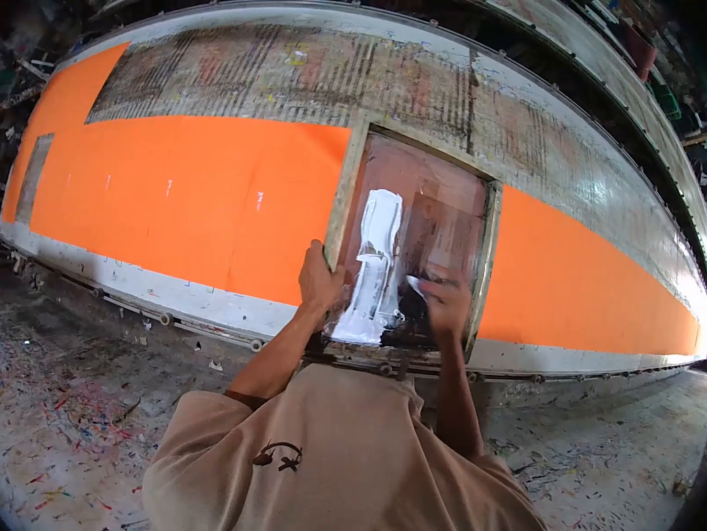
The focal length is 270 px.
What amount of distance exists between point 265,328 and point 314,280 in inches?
9.05

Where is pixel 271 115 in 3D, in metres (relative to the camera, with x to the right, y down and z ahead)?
(-0.225, -0.422, 0.655)

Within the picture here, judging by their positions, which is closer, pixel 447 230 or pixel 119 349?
pixel 447 230

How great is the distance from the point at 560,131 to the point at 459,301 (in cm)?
89.6

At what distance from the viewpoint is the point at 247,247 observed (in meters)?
0.648

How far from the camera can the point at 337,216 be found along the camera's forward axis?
55.5cm

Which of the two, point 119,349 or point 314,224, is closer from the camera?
point 314,224

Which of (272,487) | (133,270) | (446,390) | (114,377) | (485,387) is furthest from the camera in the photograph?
(485,387)

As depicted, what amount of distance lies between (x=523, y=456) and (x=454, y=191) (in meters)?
1.227

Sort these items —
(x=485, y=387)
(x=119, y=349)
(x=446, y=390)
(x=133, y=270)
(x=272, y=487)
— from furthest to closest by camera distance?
1. (x=485, y=387)
2. (x=119, y=349)
3. (x=133, y=270)
4. (x=446, y=390)
5. (x=272, y=487)

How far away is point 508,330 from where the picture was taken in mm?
757

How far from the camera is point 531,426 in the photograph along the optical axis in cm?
113.3

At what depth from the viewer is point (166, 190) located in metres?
0.615

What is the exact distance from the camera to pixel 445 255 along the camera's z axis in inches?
26.66

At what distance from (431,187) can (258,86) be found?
0.587 meters

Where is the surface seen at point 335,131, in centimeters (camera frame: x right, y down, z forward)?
(-4.6, -36.5, 67.4)

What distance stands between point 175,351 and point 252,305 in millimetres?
963

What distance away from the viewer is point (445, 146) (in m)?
0.629

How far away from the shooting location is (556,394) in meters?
1.450

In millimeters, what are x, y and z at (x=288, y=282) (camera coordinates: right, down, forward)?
(-160, 41, 658)

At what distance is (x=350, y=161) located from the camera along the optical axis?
0.556 meters

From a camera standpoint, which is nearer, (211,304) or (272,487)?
(272,487)

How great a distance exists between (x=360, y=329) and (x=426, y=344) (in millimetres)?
188
